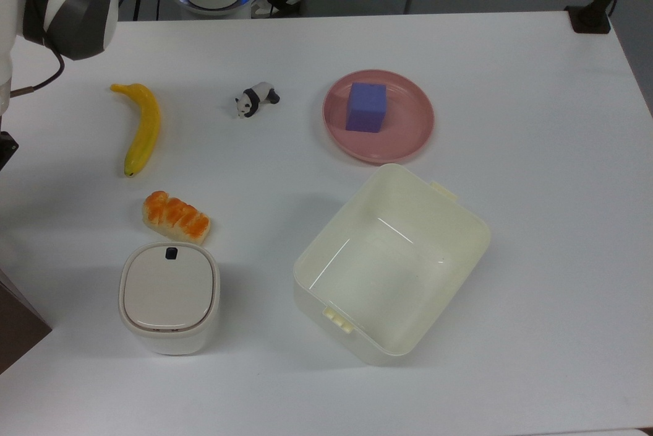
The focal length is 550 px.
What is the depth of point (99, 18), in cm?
59.9
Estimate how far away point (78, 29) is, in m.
0.593
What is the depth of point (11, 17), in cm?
53.2
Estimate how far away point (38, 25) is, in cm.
59.3
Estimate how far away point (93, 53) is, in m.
0.632
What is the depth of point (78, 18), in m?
0.587
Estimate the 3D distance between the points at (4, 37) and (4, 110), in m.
0.104
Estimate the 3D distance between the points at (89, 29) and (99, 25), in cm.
1.2
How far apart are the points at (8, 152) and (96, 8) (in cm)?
24.3
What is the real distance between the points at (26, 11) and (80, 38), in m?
0.059
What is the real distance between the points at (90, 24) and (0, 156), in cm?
23.7
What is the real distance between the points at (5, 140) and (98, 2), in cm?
23.7
